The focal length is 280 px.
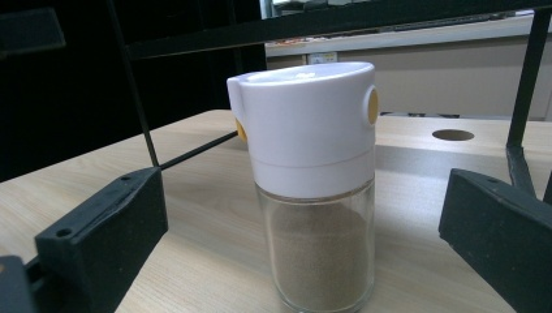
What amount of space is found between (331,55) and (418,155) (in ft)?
4.750

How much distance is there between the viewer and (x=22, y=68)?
987 mm

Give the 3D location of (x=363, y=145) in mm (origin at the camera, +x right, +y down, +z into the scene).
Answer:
(38, -5, 121)

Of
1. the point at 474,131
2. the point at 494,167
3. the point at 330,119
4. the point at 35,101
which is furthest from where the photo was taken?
the point at 35,101

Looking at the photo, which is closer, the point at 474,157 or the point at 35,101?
the point at 474,157

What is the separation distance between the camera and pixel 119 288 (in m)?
0.070

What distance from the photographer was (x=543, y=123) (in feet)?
1.287

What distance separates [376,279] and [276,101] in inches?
5.42

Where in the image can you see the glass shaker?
(313, 189)

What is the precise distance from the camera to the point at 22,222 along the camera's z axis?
0.302 m

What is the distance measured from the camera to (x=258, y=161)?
0.130 metres

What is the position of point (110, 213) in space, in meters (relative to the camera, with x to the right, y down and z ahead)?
(-0.039, 0.013, 0.066)

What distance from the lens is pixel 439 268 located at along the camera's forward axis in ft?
0.596

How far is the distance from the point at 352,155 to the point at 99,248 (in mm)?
93

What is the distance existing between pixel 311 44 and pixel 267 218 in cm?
168.5

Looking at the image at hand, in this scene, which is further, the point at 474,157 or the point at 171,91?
the point at 171,91

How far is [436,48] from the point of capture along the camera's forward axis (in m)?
1.403

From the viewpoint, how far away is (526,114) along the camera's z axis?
1.008 ft
